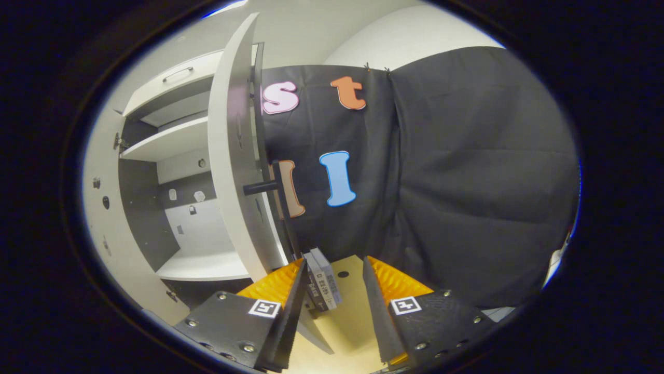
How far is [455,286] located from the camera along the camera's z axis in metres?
0.642

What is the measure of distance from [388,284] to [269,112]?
35.06 inches

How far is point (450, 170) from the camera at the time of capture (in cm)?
68.3

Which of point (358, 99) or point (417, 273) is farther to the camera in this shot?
point (417, 273)

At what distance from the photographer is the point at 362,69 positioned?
0.854m

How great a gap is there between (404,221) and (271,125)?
3.505 ft

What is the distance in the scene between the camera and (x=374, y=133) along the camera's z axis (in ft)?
3.043

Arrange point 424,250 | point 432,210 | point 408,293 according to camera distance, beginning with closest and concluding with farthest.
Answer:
point 408,293
point 432,210
point 424,250

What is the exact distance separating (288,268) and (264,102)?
2.914ft

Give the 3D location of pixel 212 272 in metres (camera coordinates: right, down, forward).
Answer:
(-0.363, 0.280, 0.350)

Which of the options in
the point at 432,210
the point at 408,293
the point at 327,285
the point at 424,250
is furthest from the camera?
the point at 424,250

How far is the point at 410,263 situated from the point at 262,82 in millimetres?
1686

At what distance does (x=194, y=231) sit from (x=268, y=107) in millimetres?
747

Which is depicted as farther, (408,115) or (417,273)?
(417,273)

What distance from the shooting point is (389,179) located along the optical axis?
3.352 ft

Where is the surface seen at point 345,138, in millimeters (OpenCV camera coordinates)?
(67, -327, 884)

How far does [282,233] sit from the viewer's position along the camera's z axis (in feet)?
1.193

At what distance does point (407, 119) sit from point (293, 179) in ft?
2.588

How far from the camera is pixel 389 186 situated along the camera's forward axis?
103.3 cm

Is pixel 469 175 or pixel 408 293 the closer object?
pixel 408 293

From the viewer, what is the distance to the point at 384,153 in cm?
94.5

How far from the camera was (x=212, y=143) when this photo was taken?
0.091 meters

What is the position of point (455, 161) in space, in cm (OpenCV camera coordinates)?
(59.6, -16.1, 64.5)
